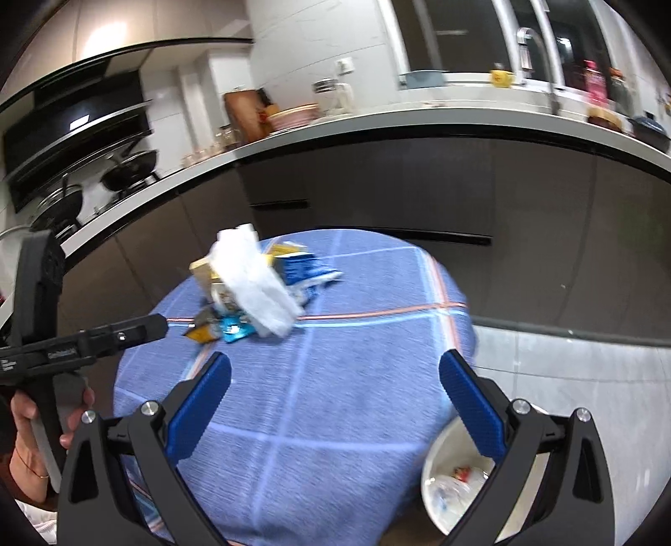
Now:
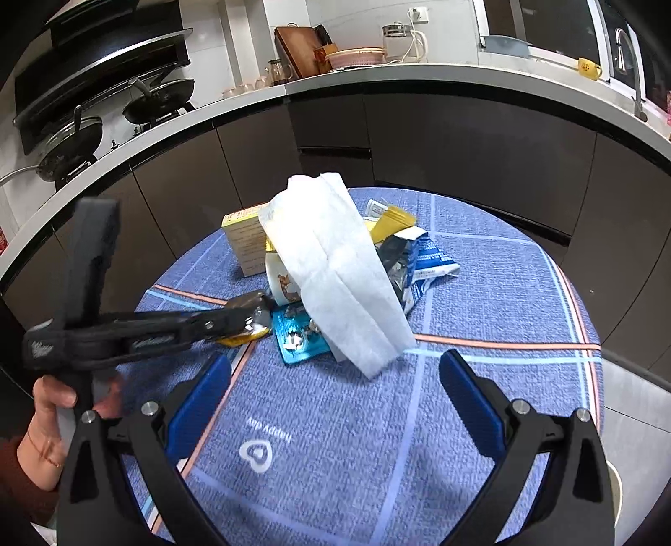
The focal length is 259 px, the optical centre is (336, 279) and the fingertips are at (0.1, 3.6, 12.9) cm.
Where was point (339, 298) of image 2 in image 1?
[254, 293]
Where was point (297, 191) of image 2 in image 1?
[225, 240]
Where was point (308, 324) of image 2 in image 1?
[241, 318]
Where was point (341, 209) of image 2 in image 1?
[249, 246]
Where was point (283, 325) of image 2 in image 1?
[225, 322]
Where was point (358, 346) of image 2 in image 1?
[268, 318]
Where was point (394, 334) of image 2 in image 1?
[286, 311]
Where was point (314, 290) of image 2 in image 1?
[241, 292]
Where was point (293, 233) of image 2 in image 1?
[227, 264]
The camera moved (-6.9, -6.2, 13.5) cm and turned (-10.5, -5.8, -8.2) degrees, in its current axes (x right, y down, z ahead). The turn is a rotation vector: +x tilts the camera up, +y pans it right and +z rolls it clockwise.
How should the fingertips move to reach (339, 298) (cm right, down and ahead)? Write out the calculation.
Match in image 1: (254, 293)
Lens distortion: small
Corrected for the turn = (254, 293) rotated by (10.5, 5.8, 8.2) degrees = (284, 236)
Disparity in y = 236 - 298 = -62 px
Pixels from centre = 236 - 279 = -43 px
Depth = (focal length · move down - pixels from centre · move ahead) / disparity = (259 · (-6.2) - (-43) · 13.5) / (-62) = (-1605.8 - (-580.5)) / (-62) = -1025.3 / (-62) = 16.5 cm
Right of the camera = (x - centre x) · depth / focal length = (339 - 336) · 16.5 / 259 = 0.2 cm
Down from the camera = (y - centre y) · depth / focal length = (298 - 279) · 16.5 / 259 = 1.2 cm
From the fingertips = (right, down, depth) - fingertips = (0.2, 1.2, 16.5) - (0.1, 3.6, 12.9) = (0.1, -2.4, 3.6) cm
Between the fingers? no
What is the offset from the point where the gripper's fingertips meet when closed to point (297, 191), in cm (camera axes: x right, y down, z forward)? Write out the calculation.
Match in image 1: (225, 240)
Lens distortion: too large to triangulate
Depth by eye ≈ 19.7 cm
Right of the camera ≈ -3.1 cm
Down from the camera ≈ -7.0 cm
From the fingertips = (right, down, depth) - fingertips = (-3.1, -7.0, 19.7) - (0.1, 3.6, 12.9) = (-3.2, -10.6, 6.8) cm
Between the fingers? no
